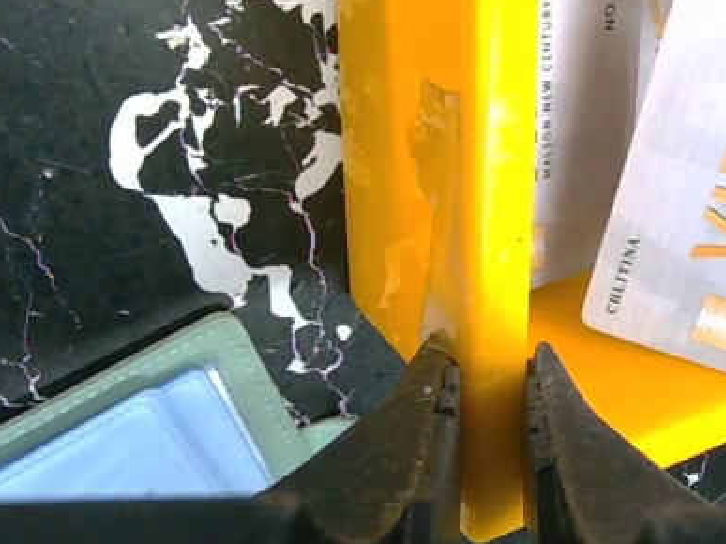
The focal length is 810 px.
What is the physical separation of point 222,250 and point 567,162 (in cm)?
7.8

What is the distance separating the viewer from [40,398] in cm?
18.5

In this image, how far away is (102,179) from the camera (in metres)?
0.17

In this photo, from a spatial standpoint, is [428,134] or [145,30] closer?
[428,134]

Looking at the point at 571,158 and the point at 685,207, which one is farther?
the point at 571,158

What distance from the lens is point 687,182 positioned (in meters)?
0.15

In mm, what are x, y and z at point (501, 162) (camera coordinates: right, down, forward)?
(19, -15, 109)

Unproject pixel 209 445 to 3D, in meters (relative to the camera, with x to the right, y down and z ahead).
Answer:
(-0.034, 0.040, 0.195)

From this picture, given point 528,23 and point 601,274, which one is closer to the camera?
point 528,23

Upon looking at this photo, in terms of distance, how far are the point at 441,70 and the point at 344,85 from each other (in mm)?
47

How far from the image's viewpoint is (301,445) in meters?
0.21

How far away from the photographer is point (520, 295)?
0.393 ft

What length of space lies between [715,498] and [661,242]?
19.5 cm

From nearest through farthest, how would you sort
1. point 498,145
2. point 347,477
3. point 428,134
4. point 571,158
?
1. point 347,477
2. point 498,145
3. point 428,134
4. point 571,158

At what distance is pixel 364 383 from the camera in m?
0.21

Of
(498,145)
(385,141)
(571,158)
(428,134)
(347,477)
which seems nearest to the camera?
(347,477)

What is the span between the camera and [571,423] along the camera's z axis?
0.10 m

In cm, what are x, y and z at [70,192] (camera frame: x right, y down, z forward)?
(-5.6, -1.6, 16.9)

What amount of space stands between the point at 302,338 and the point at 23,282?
2.42 inches

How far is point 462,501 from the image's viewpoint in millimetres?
132

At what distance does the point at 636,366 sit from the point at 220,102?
4.06 inches

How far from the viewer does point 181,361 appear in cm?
18.8
